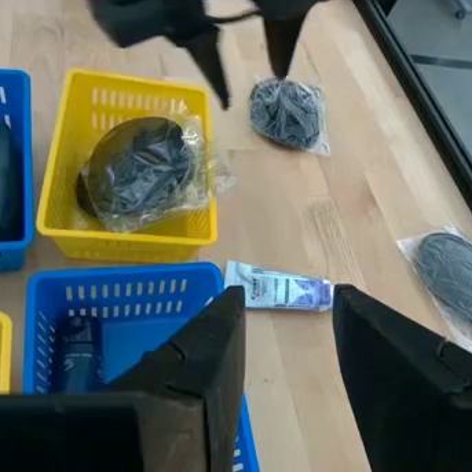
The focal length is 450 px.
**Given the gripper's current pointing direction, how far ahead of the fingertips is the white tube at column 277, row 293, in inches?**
7.9

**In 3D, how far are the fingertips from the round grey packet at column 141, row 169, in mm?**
217

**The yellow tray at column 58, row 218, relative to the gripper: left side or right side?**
left

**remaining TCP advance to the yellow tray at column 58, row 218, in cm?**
18.9

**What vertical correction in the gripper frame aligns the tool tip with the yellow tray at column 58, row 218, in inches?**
down: 1.8

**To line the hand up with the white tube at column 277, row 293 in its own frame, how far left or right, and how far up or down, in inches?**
right: 0.6, down: 4.3

